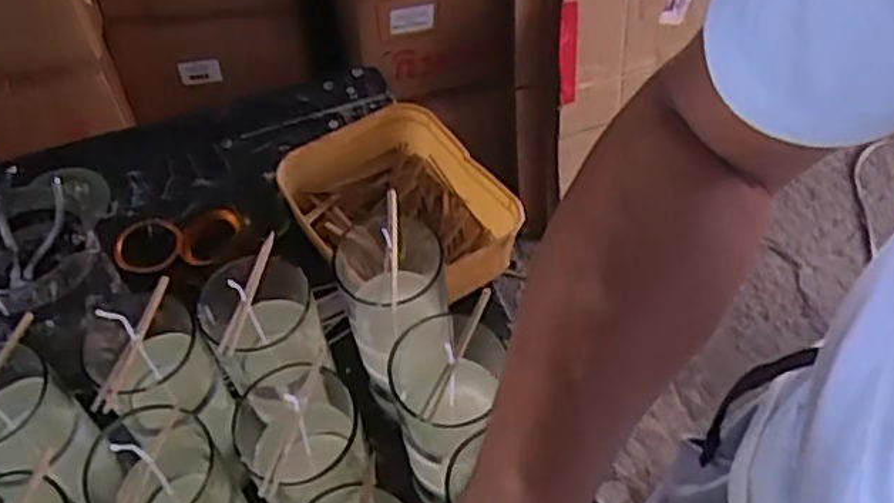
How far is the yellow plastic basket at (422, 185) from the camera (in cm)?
75.3
